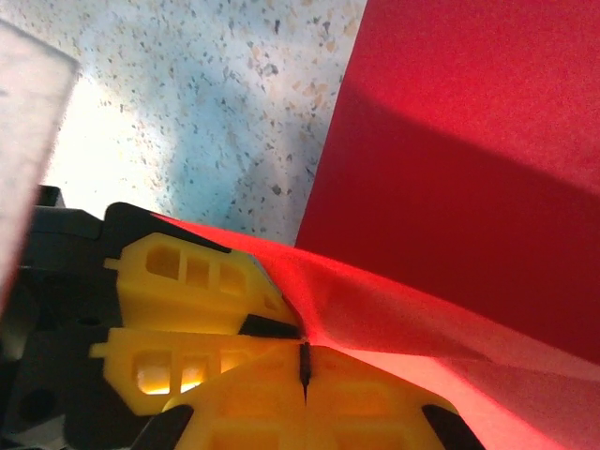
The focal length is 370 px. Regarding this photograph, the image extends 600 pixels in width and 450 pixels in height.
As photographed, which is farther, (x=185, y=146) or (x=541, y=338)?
(x=185, y=146)

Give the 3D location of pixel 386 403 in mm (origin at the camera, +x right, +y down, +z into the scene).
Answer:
(15, 32, 66)

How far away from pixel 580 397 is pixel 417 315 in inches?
1.39

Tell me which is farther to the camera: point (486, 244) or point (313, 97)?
point (313, 97)

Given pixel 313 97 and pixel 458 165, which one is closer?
pixel 458 165

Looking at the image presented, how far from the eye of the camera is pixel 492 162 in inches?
3.05

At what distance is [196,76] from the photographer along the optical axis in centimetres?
13.4

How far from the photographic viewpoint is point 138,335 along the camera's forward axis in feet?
0.29

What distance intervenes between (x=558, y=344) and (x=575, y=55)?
5.7cm

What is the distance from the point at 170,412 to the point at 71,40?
0.21m

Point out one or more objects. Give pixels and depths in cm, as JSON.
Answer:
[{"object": "paper", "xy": [469, 141], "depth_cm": 8.0}]

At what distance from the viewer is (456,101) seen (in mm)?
80

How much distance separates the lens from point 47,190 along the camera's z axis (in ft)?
0.40

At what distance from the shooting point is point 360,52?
9.1 cm

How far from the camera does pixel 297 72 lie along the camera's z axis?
0.343 ft

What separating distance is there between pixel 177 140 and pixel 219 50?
4.3cm

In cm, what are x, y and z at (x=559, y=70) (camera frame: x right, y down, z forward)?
(4.8, -2.9, 6.7)

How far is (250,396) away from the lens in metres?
0.07
